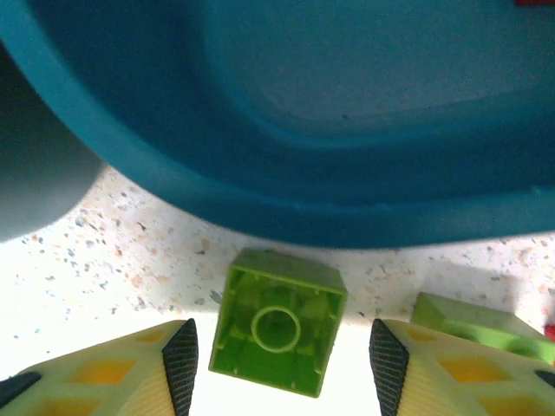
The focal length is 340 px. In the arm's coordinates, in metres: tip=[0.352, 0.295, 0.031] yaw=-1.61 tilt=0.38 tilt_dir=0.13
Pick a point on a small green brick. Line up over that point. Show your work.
Small green brick: pixel (284, 301)
Going straight down, the gripper lands at: (283, 337)
Offset right in the image ≈ 0.000 m
Offset up in the image ≈ 0.010 m
Image right, in the arm's axes = (cos(yaw), sin(yaw)) = (cos(-1.61), sin(-1.61)) = (-0.039, -0.999)
Image up, in the arm's axes = (-sin(yaw), cos(yaw)) = (0.999, -0.039)
Move = offset right × image right + offset up × image up = 0.000 × (-0.039, -0.999) + 0.010 × (0.999, -0.039) = (0.010, 0.000) m
Goal = tip + move = (0.352, 0.295) + (0.010, 0.000) = (0.362, 0.295) m
Length of the move = √(0.010² + 0.000²) = 0.010 m
Lined up before the move (within 0.02 m)? 0.010 < 0.02, so yes
